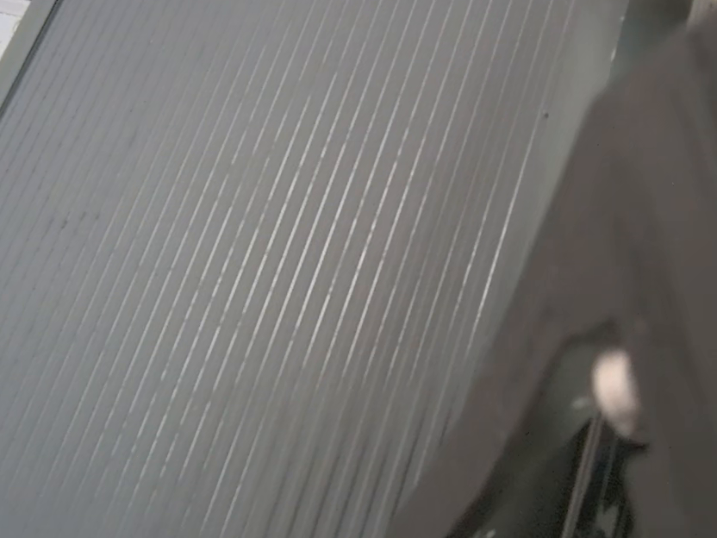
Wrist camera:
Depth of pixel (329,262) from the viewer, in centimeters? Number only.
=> 14
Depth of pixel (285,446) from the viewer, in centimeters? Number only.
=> 13
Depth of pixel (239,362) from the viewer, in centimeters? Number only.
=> 14
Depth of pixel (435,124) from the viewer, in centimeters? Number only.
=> 14
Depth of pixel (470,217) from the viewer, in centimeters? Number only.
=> 13
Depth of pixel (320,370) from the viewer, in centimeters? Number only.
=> 13
